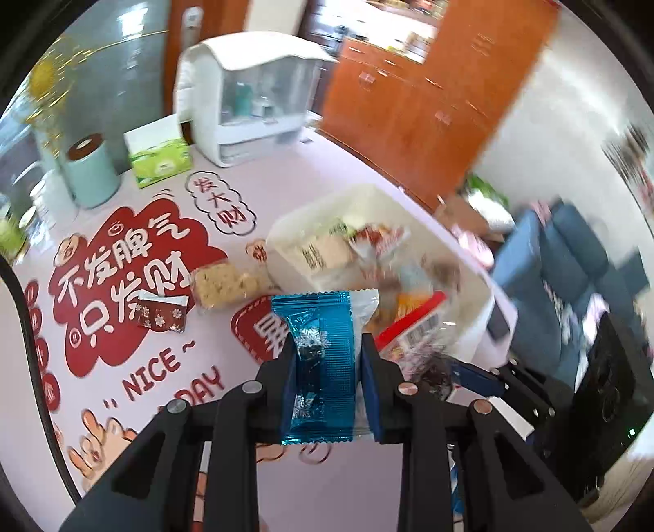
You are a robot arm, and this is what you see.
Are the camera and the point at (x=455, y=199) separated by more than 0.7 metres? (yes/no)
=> yes
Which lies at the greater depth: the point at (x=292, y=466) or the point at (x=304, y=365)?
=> point at (x=292, y=466)
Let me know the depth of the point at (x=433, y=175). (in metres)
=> 1.647
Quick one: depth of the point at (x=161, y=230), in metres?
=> 0.365
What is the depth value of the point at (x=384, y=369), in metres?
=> 0.097
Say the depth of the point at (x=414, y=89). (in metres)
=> 1.332
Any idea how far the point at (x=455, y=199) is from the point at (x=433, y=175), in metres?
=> 0.360
